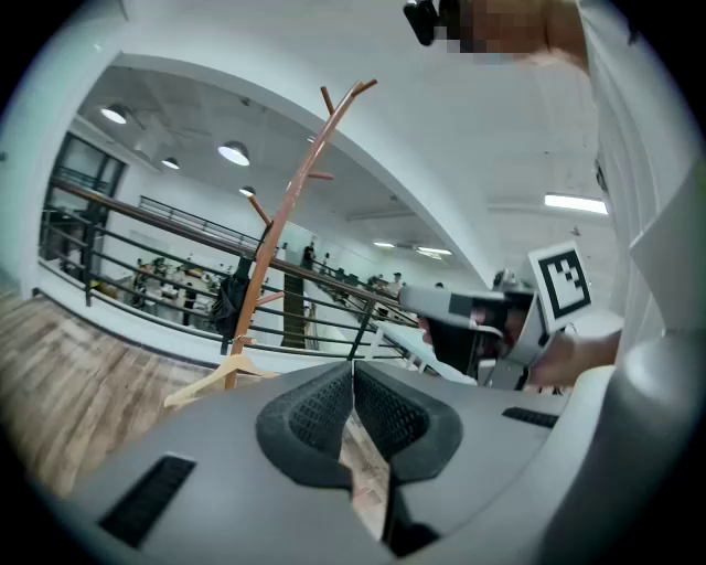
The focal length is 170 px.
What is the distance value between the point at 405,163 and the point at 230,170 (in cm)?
515.8

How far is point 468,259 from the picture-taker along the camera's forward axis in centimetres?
274.0

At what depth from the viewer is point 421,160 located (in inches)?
64.16

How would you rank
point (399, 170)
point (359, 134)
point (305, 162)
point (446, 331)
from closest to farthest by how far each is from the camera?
point (446, 331), point (305, 162), point (359, 134), point (399, 170)

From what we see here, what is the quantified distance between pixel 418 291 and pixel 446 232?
248.7 centimetres

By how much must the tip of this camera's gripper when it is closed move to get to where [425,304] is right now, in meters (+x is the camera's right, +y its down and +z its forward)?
(0.063, -0.031, 0.044)

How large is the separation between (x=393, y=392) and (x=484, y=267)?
174.19 inches

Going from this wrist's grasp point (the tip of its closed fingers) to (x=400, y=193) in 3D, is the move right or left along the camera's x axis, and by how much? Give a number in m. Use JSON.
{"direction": "right", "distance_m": 0.548}

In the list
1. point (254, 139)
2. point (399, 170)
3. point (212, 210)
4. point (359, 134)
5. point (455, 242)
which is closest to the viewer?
point (359, 134)

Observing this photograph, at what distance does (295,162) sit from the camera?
3.573 meters

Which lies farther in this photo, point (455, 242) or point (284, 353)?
point (455, 242)

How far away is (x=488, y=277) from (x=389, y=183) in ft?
12.123

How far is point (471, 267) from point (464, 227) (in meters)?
1.013

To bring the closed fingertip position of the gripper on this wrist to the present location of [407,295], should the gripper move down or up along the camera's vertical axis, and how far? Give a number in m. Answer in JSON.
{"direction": "up", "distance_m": 0.039}

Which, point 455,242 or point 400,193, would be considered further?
point 455,242

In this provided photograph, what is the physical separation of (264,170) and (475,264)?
6.070 metres

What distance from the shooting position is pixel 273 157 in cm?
344.1

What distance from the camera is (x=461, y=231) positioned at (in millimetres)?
2377

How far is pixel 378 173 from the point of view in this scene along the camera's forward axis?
1542 mm

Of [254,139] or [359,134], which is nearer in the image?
[359,134]

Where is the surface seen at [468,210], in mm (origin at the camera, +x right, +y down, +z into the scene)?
(1947, -1194, 2354)

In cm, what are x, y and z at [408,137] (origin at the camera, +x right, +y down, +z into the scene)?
(60.8, -155.8, 142.4)

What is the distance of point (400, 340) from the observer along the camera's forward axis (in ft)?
4.533

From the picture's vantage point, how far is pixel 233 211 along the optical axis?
15.171ft

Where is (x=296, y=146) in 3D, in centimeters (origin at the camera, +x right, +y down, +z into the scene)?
(-122.6, -294.6, 295.2)

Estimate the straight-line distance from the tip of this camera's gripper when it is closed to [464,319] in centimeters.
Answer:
10.2

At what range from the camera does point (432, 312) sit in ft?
0.489
